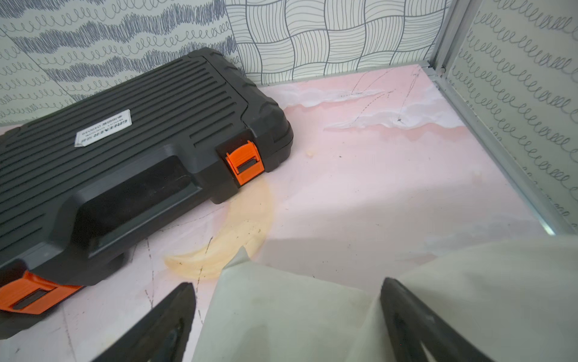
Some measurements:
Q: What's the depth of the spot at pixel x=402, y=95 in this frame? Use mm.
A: The spot at pixel x=402, y=95 sits about 340 mm away.
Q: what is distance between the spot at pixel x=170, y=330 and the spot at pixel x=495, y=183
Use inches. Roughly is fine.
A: Approximately 13 in.
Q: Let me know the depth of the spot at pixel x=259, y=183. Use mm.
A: Its depth is about 277 mm.
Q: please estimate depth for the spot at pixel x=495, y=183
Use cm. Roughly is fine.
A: That's 23 cm.
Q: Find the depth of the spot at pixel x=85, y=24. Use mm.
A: Roughly 360 mm from the viewpoint.
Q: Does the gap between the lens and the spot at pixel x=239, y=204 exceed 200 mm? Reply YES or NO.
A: YES.
